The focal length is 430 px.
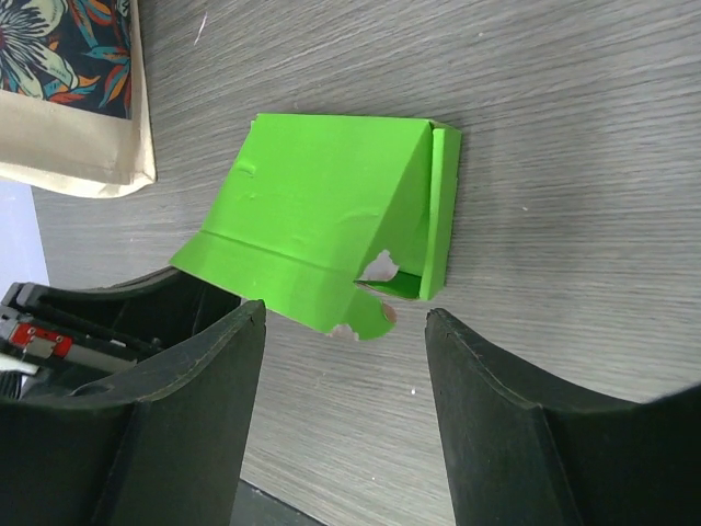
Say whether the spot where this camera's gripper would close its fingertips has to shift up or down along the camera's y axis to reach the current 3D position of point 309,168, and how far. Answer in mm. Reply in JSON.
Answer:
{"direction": "up", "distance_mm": 65}

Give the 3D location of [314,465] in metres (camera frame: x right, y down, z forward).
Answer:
(-0.028, 0.150, 0.317)

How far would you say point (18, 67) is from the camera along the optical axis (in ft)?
0.918

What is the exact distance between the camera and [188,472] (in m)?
0.081

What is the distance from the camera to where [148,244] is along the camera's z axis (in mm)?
411

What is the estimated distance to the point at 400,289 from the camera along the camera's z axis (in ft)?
0.693

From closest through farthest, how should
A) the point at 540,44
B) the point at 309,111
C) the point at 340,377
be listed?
the point at 540,44 < the point at 309,111 < the point at 340,377

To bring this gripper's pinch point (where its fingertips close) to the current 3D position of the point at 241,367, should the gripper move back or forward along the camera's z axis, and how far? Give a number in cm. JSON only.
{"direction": "back", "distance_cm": 3.2}

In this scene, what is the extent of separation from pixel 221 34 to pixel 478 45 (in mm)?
190

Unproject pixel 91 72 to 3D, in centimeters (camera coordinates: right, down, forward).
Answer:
(-19.3, -14.0, 31.3)

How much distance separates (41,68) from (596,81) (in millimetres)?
337

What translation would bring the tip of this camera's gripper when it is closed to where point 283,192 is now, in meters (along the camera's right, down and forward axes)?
(-0.032, -0.053, 0.066)

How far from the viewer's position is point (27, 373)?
0.560 ft

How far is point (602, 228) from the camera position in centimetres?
17.7

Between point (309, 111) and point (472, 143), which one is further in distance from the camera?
point (309, 111)

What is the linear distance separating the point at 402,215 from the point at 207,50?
0.223 m

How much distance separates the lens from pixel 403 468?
0.871 ft

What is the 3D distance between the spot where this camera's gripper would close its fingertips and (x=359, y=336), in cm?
3.0

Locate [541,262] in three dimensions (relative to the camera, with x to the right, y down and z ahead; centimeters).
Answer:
(8.6, 0.0, 19.5)

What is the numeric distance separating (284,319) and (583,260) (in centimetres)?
19.9

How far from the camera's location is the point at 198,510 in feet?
0.287

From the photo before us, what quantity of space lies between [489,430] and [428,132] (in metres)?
0.138

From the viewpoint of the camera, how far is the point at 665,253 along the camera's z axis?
0.544 ft

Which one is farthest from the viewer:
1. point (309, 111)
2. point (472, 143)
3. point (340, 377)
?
point (340, 377)

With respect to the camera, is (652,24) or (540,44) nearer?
(652,24)

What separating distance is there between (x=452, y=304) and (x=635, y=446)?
0.596ft

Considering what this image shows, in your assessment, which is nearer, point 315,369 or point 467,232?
point 467,232
